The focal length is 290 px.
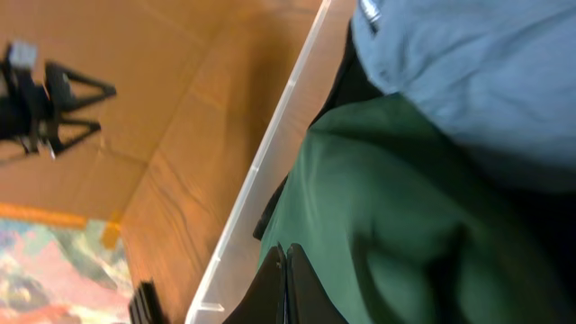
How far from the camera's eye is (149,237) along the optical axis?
26.81 inches

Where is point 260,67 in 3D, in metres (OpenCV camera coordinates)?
(-0.049, -0.185, 0.581)

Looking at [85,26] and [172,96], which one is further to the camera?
[172,96]

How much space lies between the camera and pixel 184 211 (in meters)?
0.60

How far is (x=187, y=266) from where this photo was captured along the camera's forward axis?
1.703 ft

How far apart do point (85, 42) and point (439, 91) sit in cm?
81.3

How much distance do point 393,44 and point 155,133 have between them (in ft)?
2.63

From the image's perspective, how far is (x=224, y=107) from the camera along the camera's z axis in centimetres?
63.6

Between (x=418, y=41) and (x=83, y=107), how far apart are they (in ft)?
1.24

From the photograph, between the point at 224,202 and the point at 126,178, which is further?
the point at 126,178

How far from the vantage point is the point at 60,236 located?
0.81 metres

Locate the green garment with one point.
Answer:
(406,207)

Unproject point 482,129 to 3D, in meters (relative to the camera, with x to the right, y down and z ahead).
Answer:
(0.114, -0.018, 0.168)

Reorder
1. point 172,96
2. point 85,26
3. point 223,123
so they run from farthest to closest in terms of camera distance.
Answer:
1. point 172,96
2. point 85,26
3. point 223,123

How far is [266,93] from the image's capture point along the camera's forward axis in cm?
53.2

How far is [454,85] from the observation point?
170 millimetres

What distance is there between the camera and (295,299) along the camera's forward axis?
0.203ft

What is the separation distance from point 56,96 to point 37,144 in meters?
0.08

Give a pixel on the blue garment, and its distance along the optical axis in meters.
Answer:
[476,73], 0.159 meters
